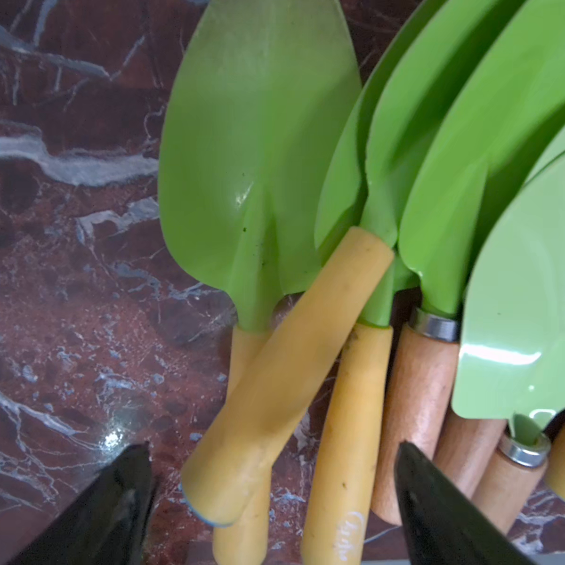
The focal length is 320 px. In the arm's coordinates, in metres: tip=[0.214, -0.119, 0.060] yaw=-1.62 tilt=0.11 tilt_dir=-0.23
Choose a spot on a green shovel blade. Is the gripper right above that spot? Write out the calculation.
Green shovel blade: at (267, 81)
Going straight down, the gripper lands at: (270, 443)
Offset right in the picture ≈ 0.000 m
Offset up in the picture ≈ 0.100 m
Picture right, in the arm's axes = (cos(yaw), sin(yaw)) = (cos(-1.62), sin(-1.62)) = (-0.049, -0.999)
Picture up, in the arm's axes = (-sin(yaw), cos(yaw)) = (0.999, -0.049)
Move = offset right * picture right + offset up * picture up = 0.000 * (-0.049, -0.999) + 0.100 * (0.999, -0.049) = (0.100, -0.005) m
Target = tip + move = (0.214, -0.119) + (0.100, -0.005) = (0.314, -0.124) m
Length of the move = sqrt(0.100^2 + (-0.005)^2) = 0.100 m
Lined up (within 0.02 m)? 0.100 >= 0.02, so no
